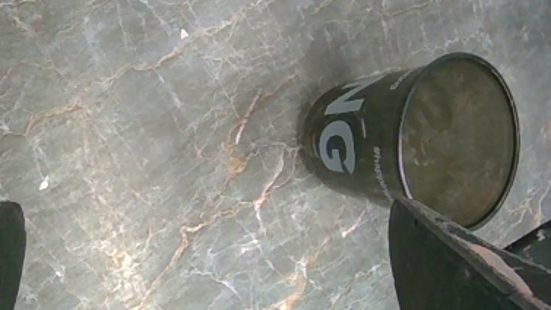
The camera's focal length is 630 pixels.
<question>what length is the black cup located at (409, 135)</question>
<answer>0.108 meters.</answer>
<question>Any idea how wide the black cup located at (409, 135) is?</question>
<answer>0.067 meters.</answer>
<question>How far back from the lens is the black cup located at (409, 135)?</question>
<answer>0.292 meters.</answer>
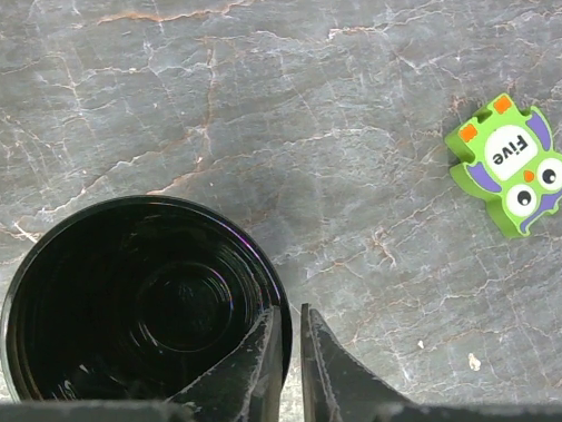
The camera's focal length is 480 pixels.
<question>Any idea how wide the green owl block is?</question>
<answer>0.053 meters.</answer>
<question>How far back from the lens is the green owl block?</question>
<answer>0.259 meters.</answer>
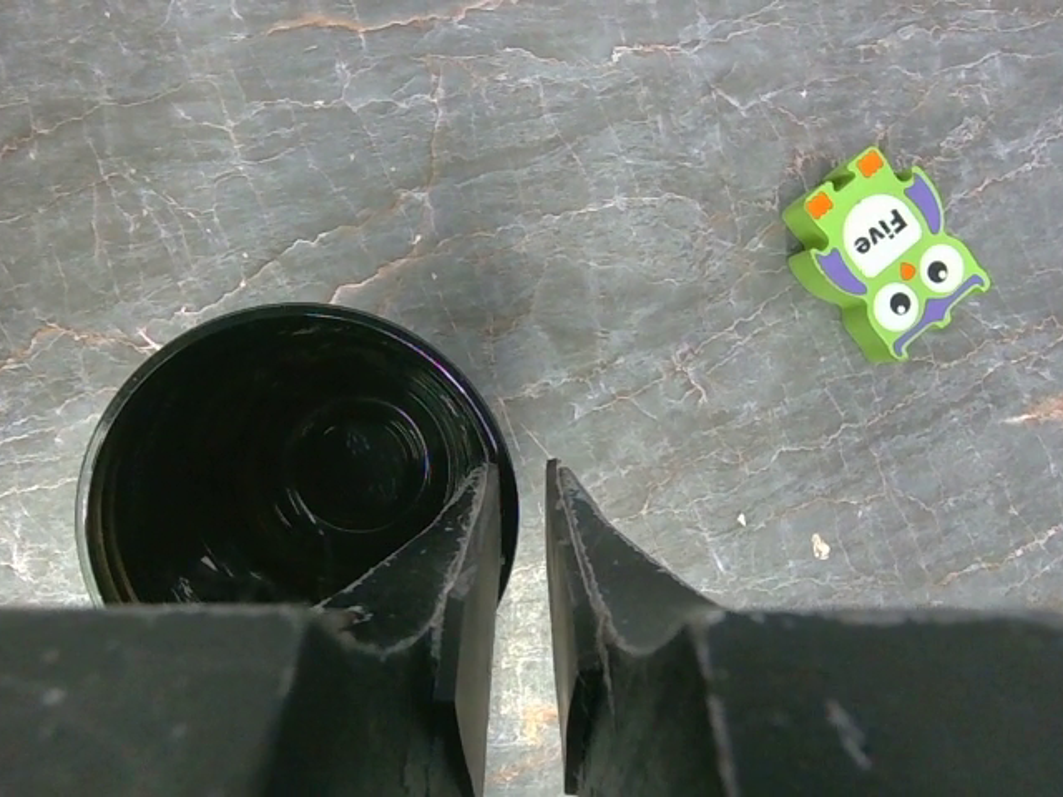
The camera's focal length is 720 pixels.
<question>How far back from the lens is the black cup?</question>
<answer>0.211 meters.</answer>
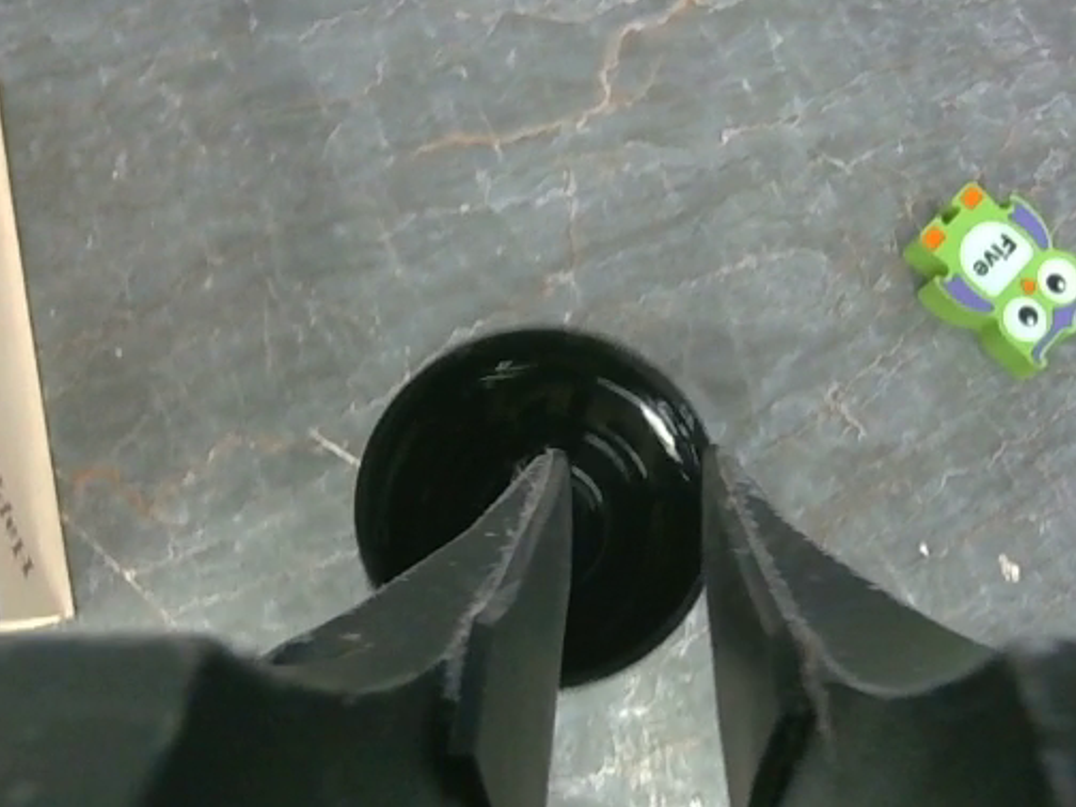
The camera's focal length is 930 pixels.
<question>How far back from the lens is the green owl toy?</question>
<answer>0.356 meters.</answer>
